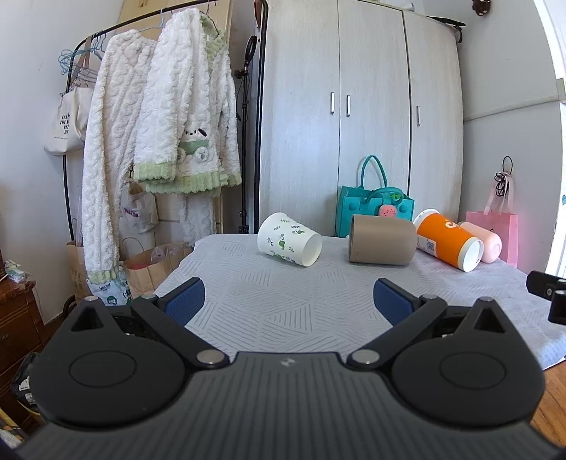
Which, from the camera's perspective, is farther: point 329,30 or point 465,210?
point 465,210

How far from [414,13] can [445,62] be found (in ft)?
1.025

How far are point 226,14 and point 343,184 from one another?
1.033m

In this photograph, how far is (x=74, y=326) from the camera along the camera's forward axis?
0.205 ft

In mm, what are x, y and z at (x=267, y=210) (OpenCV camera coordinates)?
(-76, -35, 1112)

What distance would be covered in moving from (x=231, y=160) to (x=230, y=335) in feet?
2.857

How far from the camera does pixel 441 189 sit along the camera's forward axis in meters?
1.149

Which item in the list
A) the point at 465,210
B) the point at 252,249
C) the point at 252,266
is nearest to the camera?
the point at 252,266

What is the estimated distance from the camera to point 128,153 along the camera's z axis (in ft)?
2.534

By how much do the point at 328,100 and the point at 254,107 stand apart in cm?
31.6

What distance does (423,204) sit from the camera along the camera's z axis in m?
1.156

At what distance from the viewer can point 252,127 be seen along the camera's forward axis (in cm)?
110.1

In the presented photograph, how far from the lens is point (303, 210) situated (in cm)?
112.0

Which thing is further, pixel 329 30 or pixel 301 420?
pixel 329 30

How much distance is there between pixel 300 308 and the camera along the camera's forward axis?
0.883 feet

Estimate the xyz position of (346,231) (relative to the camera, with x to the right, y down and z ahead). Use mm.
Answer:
(226, 48, 975)

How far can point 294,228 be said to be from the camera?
1.264 ft
